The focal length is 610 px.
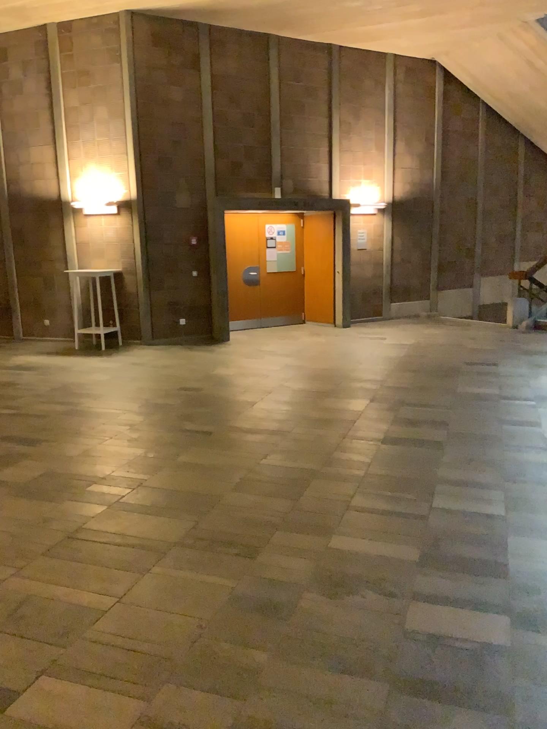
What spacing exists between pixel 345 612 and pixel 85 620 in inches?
42.1

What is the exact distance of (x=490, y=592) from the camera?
2.64 metres

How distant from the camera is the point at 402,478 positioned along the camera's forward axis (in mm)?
3922

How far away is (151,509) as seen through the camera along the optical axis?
3.53 metres

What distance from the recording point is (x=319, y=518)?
339 cm

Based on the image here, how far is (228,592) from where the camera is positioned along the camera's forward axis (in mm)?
2686

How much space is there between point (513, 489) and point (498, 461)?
50 cm

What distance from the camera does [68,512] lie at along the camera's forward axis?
11.5 ft

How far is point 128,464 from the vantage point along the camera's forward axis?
4.25m

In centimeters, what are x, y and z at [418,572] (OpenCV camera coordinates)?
(68, 100, 282)

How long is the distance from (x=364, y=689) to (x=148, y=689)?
0.75 m

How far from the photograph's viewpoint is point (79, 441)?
4.74 meters

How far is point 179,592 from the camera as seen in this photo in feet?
8.82

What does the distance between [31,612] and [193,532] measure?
36.2 inches

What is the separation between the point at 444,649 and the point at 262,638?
692mm

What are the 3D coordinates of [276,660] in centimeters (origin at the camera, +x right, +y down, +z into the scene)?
(1, 112, 224)

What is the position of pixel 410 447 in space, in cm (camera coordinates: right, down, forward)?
(102, 67, 450)
